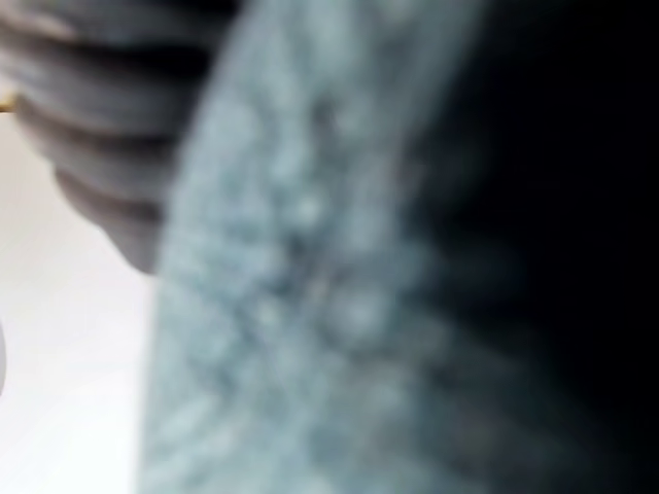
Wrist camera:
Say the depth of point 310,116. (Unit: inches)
1.7 inches, roughly.
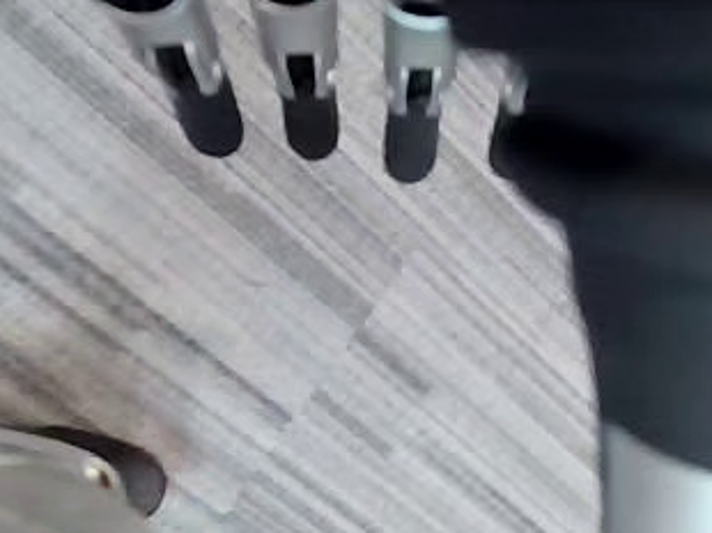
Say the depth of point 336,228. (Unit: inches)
24.3 inches, roughly.
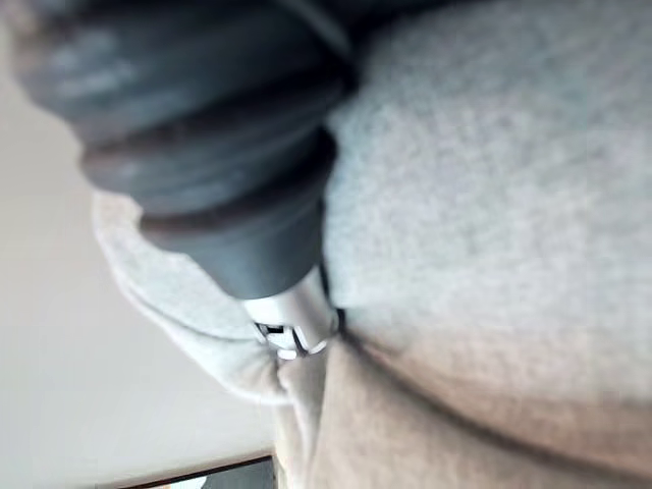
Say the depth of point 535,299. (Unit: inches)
2.4 inches, roughly.
